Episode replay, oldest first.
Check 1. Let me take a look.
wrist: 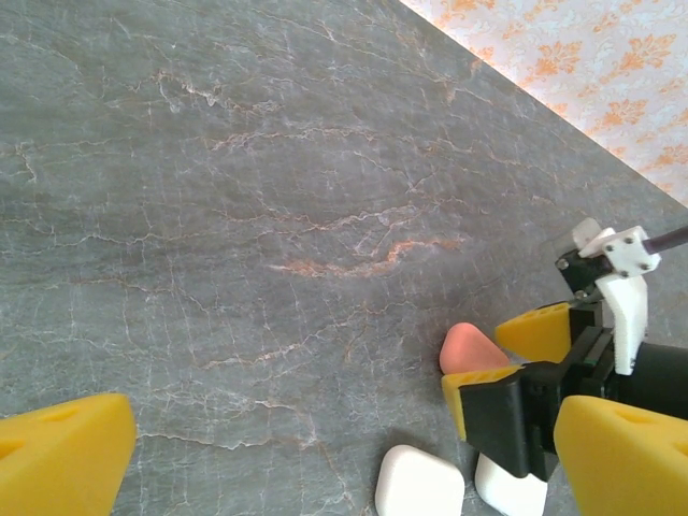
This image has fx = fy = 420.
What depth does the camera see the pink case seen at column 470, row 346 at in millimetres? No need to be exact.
about 299 mm
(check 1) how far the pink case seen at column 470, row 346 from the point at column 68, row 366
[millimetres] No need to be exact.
about 242 mm
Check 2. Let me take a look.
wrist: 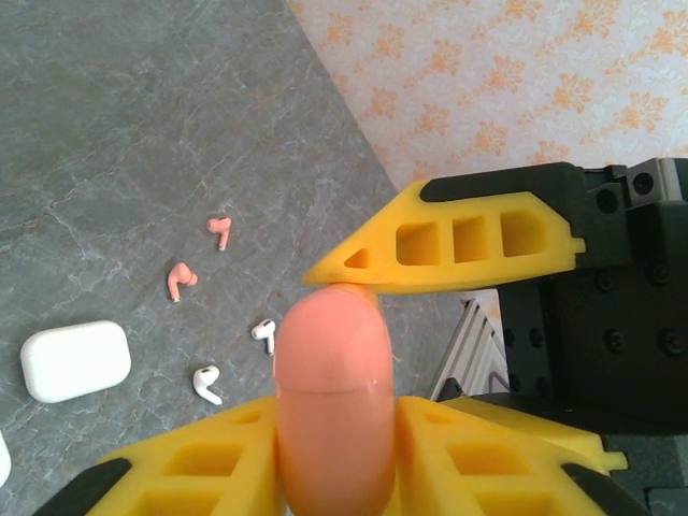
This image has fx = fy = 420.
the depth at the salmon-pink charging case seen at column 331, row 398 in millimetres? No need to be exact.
about 68 mm
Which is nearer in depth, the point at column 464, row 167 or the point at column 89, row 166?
the point at column 89, row 166
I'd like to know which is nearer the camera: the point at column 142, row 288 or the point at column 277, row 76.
the point at column 142, row 288
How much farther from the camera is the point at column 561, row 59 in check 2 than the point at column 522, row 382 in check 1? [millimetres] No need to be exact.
360 mm
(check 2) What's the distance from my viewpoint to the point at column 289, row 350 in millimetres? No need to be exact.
about 71 mm
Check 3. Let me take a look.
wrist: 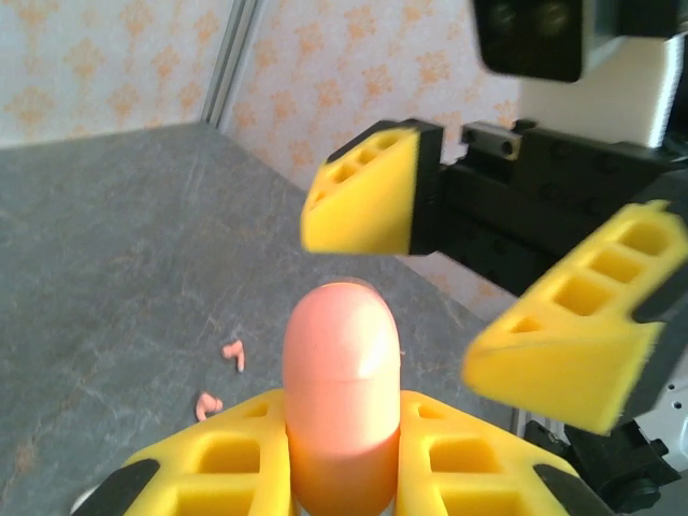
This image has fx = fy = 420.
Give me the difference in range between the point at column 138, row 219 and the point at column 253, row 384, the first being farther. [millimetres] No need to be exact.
about 102 mm
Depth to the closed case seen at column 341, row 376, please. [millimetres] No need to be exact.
about 67 mm
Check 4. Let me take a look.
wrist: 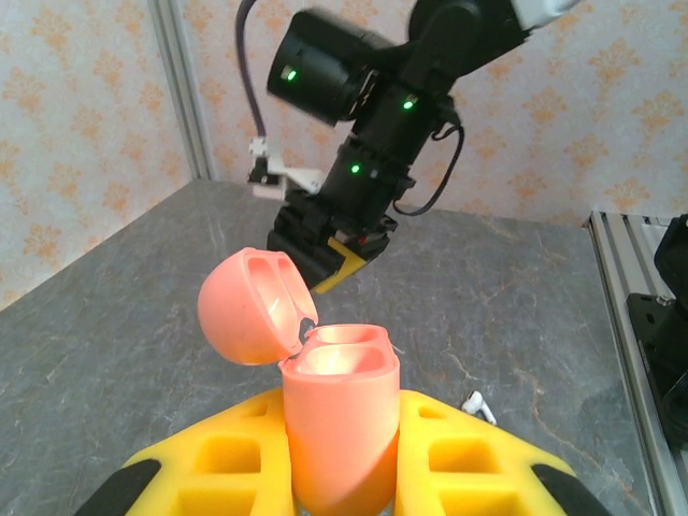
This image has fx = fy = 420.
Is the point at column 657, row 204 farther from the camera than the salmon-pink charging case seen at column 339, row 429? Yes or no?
yes
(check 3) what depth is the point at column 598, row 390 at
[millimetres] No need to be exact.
about 94 mm
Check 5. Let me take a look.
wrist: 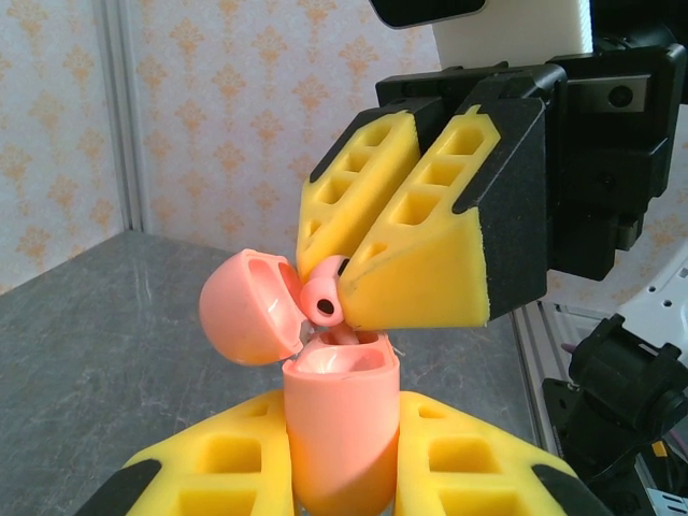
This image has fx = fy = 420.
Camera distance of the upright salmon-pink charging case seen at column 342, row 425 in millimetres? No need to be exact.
about 71 mm
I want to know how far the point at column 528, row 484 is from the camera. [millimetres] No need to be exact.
about 61 mm
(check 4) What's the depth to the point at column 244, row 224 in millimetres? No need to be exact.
about 679 mm
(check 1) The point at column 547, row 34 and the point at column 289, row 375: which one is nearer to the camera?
the point at column 289, row 375
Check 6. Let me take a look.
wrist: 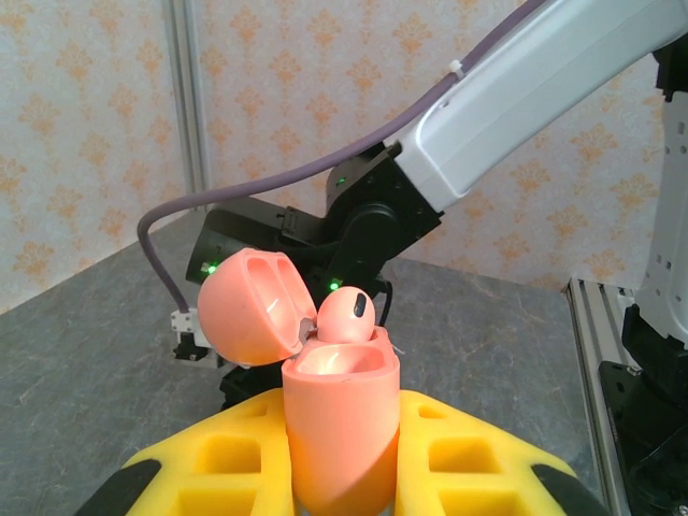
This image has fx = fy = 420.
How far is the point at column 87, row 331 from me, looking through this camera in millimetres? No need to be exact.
about 521 mm
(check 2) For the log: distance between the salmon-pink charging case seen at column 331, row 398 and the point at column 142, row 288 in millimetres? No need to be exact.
about 301 mm
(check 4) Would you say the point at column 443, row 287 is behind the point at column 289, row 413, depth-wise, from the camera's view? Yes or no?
yes
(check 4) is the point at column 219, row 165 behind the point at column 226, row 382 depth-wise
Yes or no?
yes
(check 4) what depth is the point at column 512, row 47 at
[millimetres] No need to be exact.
about 259 mm
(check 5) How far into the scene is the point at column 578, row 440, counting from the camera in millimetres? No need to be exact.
about 418 mm
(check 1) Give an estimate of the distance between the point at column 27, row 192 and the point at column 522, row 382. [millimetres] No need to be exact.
about 265 mm
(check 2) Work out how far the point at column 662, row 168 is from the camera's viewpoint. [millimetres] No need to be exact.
about 108 mm
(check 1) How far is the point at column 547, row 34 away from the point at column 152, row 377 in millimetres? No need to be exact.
about 519 mm
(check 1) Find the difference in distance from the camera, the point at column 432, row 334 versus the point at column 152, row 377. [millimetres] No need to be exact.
about 105 mm
